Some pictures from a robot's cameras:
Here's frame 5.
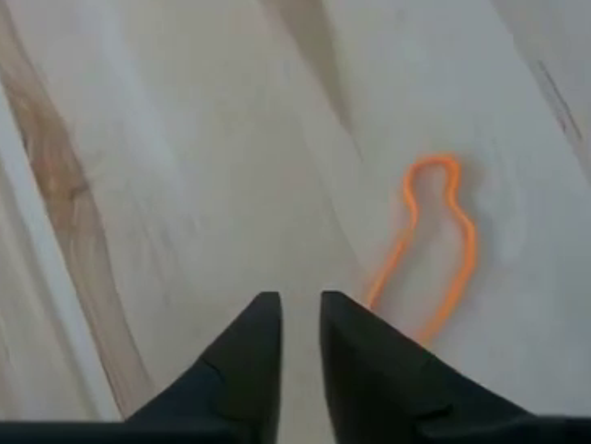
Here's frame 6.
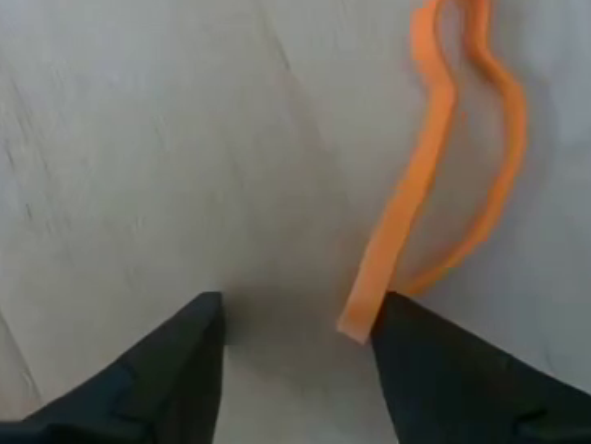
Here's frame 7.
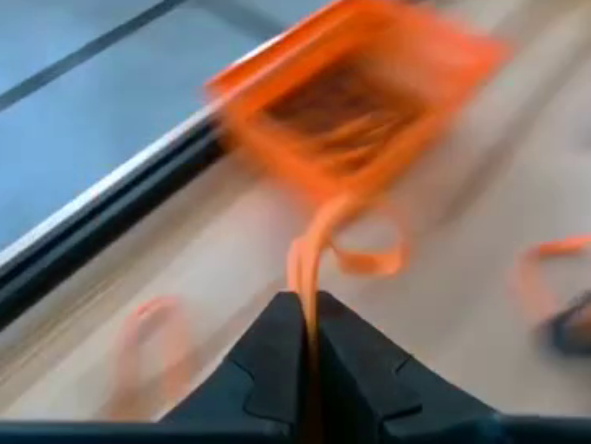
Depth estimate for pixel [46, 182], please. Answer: Roughly 1.43 metres
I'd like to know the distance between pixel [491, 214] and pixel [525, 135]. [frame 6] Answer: Roughly 0.02 metres
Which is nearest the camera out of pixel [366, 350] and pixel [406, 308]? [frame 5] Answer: Pixel [366, 350]
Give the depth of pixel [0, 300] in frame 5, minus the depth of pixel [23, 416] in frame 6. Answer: 0.06 metres
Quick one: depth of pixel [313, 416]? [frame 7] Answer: Roughly 0.09 metres
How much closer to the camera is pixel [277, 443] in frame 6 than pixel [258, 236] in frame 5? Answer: 0.06 metres
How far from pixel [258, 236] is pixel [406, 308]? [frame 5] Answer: Roughly 0.05 metres
